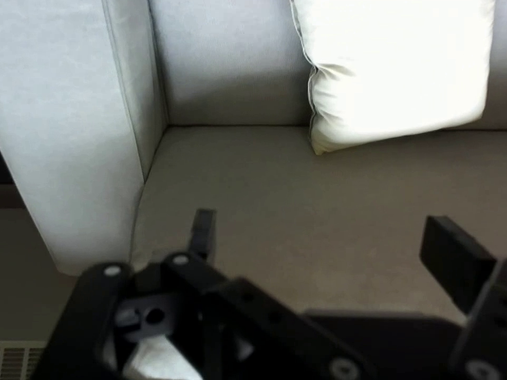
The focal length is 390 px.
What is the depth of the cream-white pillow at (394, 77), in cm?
54.2
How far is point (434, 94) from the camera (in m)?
0.554
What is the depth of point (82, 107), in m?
0.568
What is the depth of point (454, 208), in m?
0.567
